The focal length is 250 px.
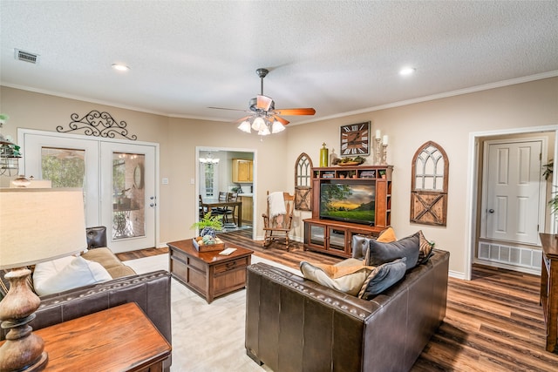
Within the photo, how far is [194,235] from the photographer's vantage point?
5359 millimetres

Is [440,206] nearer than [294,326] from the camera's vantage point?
No

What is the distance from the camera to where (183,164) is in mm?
5203

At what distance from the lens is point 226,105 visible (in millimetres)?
4492

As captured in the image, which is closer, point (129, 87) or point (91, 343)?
point (91, 343)

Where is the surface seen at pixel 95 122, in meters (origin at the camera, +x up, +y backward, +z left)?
(1.08, -4.29, 3.12)

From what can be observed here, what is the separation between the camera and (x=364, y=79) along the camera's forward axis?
325 centimetres

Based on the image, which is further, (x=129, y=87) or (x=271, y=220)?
(x=271, y=220)

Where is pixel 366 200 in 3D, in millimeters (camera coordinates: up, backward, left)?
(-261, -4453, -1543)

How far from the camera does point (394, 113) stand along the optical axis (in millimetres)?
4277

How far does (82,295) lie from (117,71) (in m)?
2.74

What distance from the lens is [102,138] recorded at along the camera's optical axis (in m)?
4.38

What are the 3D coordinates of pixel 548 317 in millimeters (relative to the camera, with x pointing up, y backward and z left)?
(-1093, -2100, -2240)

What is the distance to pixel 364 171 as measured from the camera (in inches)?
176

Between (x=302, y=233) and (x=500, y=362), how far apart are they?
3.91 meters

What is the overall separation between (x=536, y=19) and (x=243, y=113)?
406 centimetres

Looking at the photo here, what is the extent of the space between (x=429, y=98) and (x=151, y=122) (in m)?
4.87

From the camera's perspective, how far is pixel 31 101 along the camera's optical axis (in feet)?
12.3

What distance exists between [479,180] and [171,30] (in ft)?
16.4

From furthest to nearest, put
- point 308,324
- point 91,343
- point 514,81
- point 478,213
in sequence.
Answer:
point 478,213 → point 514,81 → point 308,324 → point 91,343

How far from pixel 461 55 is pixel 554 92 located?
1438 mm

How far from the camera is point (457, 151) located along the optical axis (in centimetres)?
365

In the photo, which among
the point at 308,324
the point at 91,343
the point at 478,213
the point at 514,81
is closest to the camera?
the point at 91,343
